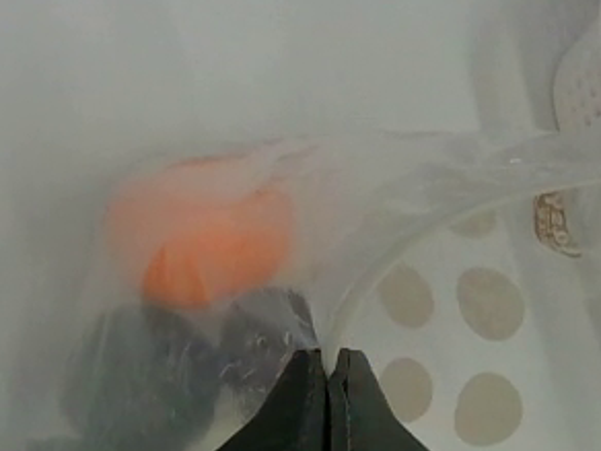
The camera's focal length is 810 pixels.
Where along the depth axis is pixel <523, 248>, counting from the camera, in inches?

18.2

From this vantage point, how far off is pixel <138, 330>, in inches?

15.0

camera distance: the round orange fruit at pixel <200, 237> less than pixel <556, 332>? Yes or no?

Yes

